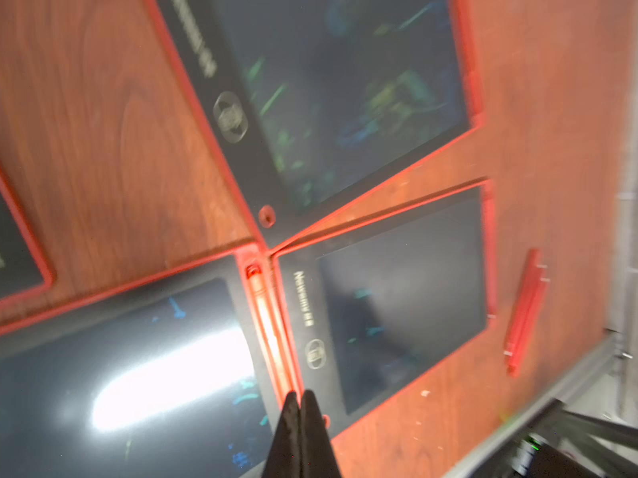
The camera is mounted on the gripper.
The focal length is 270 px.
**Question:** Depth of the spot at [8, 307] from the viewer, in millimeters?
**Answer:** 105

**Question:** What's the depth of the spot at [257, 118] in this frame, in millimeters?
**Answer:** 150

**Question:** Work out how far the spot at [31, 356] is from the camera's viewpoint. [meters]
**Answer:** 0.110

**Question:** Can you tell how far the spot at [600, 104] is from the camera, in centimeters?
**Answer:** 38.0

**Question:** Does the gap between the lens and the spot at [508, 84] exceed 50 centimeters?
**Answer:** nope

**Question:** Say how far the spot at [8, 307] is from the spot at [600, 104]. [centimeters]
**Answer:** 60.1

